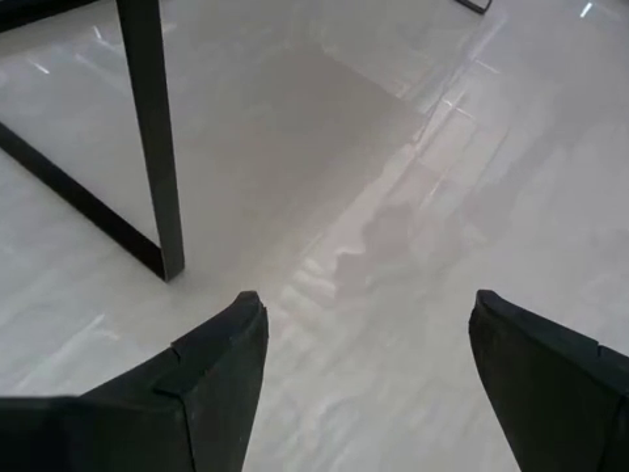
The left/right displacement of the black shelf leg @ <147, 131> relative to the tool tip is 7 cm to the left.
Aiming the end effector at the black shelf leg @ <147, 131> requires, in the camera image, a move up.
